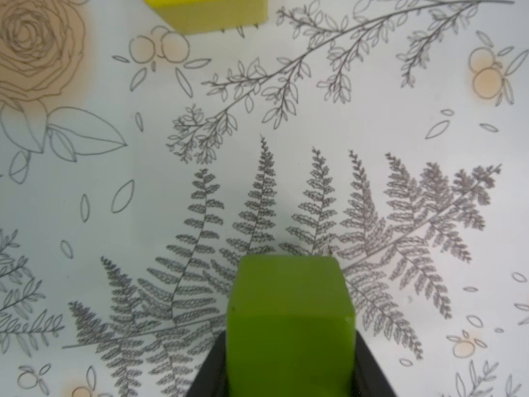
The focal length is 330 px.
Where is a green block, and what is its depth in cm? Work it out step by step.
Pixel: (290, 309)
Opposite edges: (226, 354), (353, 354)
Size in the image = 353 − 226 = 127 px
True size ≈ 2.9 cm
Distance = focal length × true size ÷ size in the image = 330 × 2.9 ÷ 127 = 7.5 cm
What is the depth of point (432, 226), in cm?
11.6
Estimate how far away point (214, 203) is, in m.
0.11
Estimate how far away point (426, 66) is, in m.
0.11
